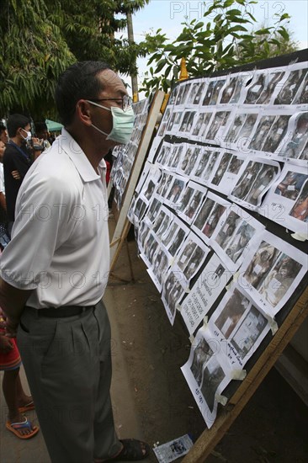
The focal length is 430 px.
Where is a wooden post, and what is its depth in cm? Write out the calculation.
Location: (134, 179)
Opposite edges: (110, 268), (159, 90)
Size in pixels = √((159 - 110)² + (268 - 90)²) = 185 px
True size ≈ 112.5 cm
Depth = focal length · true size / size in pixels = 430 · 112.5 / 185 = 261.5 cm
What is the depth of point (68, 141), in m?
1.273
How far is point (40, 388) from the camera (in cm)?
131.7
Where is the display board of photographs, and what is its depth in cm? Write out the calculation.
Location: (129, 151)
Opposite edges: (118, 210), (151, 93)
Size in pixels = √((151 - 118)² + (210 - 93)²) = 122 px
True size ≈ 91.7 cm
Depth = focal length · true size / size in pixels = 430 · 91.7 / 122 = 323.2 cm
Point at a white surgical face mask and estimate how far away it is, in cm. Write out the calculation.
Location: (119, 124)
Opposite edges: (89, 100), (129, 141)
Size in pixels = √((129 - 89)² + (141 - 100)²) = 57 px
True size ≈ 17.5 cm
Depth = focal length · true size / size in pixels = 430 · 17.5 / 57 = 132.0 cm
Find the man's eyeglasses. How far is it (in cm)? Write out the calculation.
Location: (124, 100)
Opposite edges: (91, 98), (131, 103)
Size in pixels = √((131 - 91)² + (103 - 98)²) = 40 px
True size ≈ 13.0 cm
Depth = focal length · true size / size in pixels = 430 · 13.0 / 40 = 139.8 cm
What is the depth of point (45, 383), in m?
1.305
